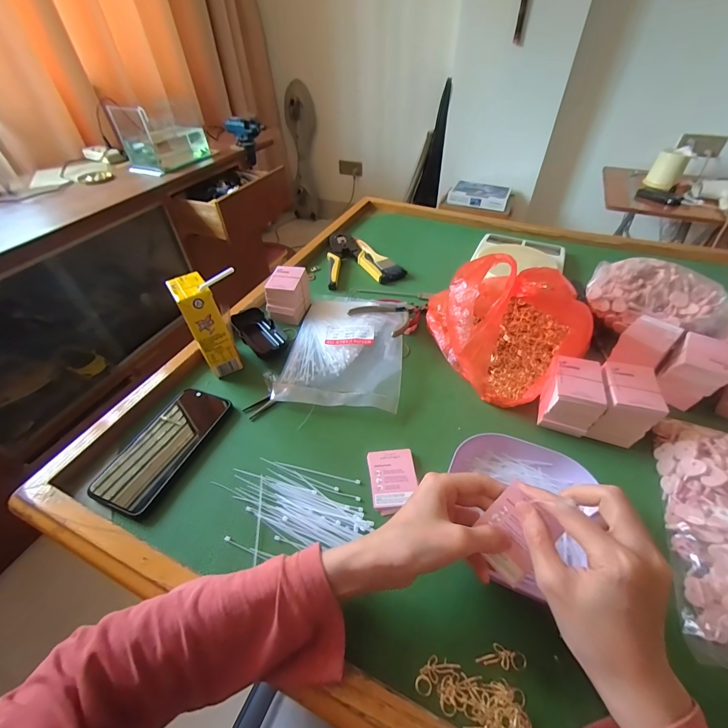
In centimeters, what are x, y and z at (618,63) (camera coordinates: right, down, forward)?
(105.8, -125.1, 143.7)

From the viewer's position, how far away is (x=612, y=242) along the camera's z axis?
0.706 meters

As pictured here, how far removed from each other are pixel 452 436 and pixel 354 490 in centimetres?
13.1

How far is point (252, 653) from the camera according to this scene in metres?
0.240

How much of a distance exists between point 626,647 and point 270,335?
1.640ft

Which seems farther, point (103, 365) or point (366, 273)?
point (103, 365)

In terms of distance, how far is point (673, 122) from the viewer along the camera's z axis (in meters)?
1.551

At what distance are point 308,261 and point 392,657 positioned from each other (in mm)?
617

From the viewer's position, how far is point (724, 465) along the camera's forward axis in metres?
0.330

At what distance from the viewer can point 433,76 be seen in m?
1.707

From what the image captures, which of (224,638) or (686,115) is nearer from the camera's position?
(224,638)

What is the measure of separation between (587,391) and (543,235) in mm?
504

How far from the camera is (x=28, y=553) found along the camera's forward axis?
37.00 inches

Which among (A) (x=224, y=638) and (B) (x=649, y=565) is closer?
(B) (x=649, y=565)

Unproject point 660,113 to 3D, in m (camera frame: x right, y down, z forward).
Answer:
(1.353, -1.141, 1.577)

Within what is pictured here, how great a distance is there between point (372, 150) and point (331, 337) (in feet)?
6.493

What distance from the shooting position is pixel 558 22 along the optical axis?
126.9 centimetres

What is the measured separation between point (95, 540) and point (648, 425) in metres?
0.559

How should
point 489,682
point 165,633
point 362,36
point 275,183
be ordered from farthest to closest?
1. point 362,36
2. point 275,183
3. point 489,682
4. point 165,633

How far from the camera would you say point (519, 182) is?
5.509ft

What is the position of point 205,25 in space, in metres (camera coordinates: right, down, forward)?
(-0.709, -1.513, 1.546)

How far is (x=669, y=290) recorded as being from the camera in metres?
0.465

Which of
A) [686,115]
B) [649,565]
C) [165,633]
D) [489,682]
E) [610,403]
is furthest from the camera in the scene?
[686,115]
